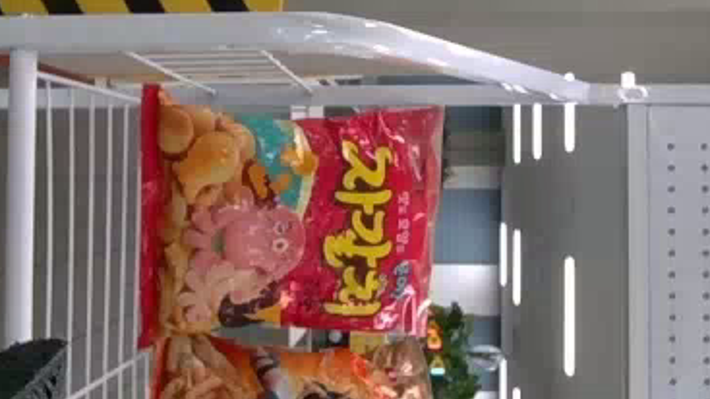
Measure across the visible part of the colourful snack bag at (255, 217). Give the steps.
Physical size ≈ 20.6 cm
Edges: (144, 216), (433, 220)
Size in the image = √((433 - 144)² + (220 - 216)²) = 289 px
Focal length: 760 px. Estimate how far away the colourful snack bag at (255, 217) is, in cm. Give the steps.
Distance from the camera = focal length × physical size / size in the image = 760 × 20.6 / 289 = 54.2 cm
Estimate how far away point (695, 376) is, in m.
0.567
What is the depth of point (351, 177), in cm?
52.6
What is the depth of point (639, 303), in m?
0.570
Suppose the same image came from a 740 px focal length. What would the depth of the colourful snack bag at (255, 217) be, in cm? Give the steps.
Distance from the camera = focal length × physical size / size in the image = 740 × 20.6 / 289 = 52.7 cm
